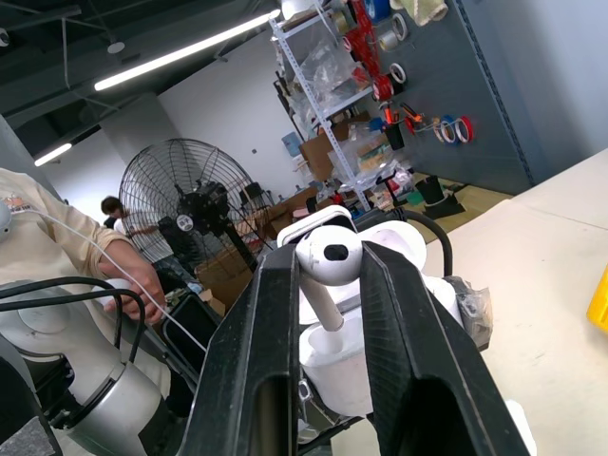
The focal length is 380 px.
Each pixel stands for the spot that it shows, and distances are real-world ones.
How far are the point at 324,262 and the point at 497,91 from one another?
1.031m

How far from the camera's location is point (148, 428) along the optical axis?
0.935ft

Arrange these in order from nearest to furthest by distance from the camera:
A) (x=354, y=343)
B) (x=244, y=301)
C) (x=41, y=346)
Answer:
(x=244, y=301), (x=354, y=343), (x=41, y=346)

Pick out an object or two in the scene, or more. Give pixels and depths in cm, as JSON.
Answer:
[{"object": "earbuds", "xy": [328, 262], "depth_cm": 9.5}, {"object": "open case", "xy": [346, 376], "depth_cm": 12.9}]

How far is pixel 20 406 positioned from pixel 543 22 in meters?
1.236

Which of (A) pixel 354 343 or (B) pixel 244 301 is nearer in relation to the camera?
(B) pixel 244 301

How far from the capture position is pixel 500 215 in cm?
65.5

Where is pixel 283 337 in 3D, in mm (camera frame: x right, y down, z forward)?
(-3, 18, 62)

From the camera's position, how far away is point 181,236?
1159mm

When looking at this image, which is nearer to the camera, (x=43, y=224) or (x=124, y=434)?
(x=124, y=434)

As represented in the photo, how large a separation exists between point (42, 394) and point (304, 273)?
0.237 m

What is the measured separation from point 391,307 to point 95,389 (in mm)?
272

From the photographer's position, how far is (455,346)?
62 millimetres

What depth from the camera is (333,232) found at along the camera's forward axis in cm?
10.2

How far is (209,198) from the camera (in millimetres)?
1172

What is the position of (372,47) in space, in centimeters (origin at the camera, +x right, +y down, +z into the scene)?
(27.3, -68.2, 141.4)

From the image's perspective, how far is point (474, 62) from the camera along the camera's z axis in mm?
927

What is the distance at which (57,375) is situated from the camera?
249 mm
